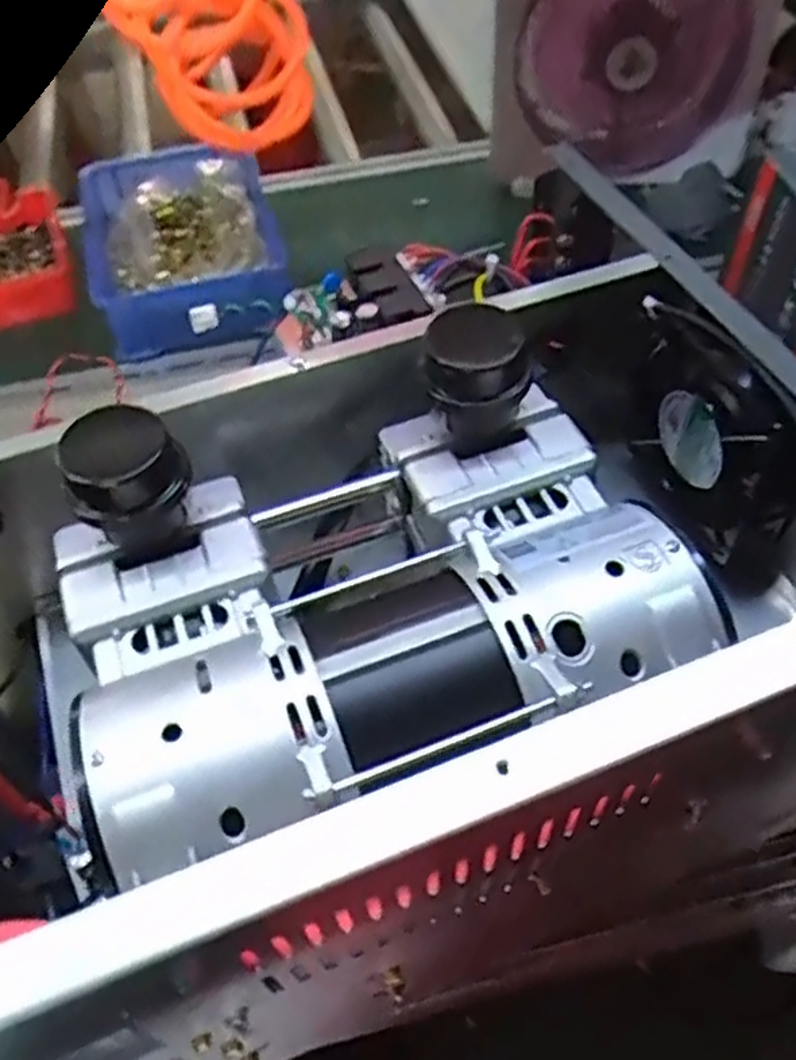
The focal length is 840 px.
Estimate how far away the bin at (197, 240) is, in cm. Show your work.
Edges: (157, 150), (201, 348)
Real span ≈ 24.8 cm
Span in the image = √((201 - 157)² + (348 - 150)²) = 203 px
Depth = focal length · real span / span in the image = 840 · 24.8 / 203 = 102.6 cm
